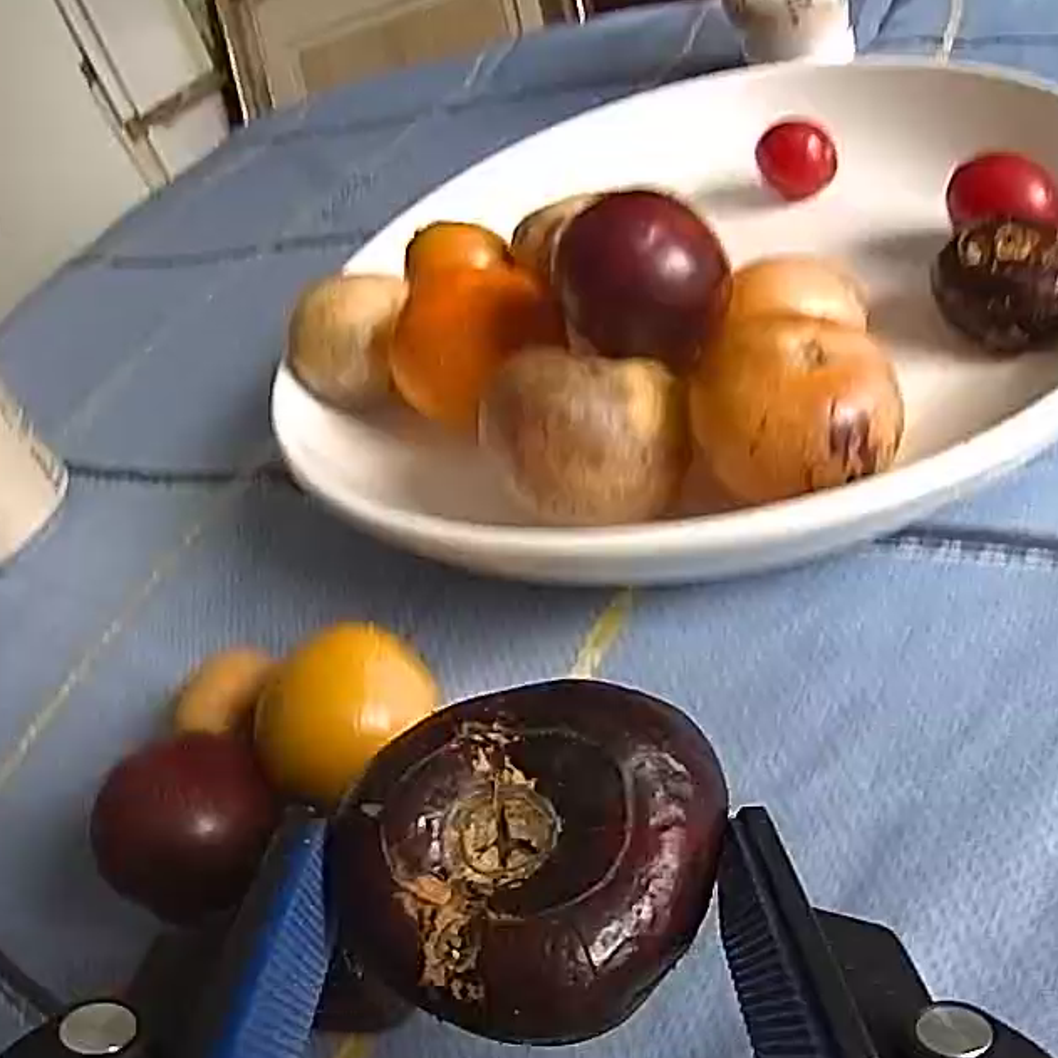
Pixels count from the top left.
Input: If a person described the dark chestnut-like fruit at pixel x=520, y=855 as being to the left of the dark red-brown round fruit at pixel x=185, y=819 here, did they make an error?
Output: Yes.
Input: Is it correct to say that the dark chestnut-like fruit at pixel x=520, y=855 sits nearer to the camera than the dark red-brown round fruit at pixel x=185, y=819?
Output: Yes.
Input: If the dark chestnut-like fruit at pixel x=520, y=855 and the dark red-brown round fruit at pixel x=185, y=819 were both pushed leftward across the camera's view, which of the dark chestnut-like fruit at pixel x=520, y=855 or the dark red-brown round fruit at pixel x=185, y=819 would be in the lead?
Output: The dark red-brown round fruit.
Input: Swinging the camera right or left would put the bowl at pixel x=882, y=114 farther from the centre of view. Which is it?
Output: Left.
